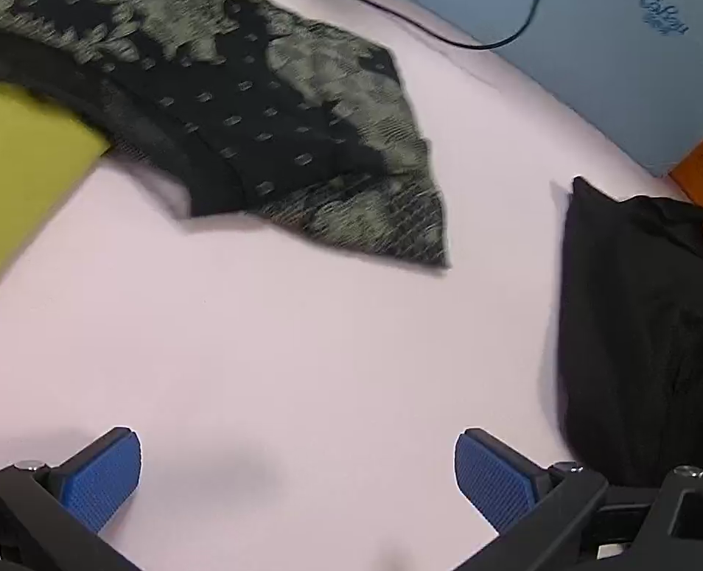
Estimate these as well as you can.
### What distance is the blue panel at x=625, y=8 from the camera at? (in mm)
420 mm

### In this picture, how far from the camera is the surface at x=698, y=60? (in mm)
430 mm

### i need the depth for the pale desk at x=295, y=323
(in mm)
217 mm

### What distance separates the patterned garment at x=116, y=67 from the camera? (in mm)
212 mm

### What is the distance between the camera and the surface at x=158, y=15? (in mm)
235 mm

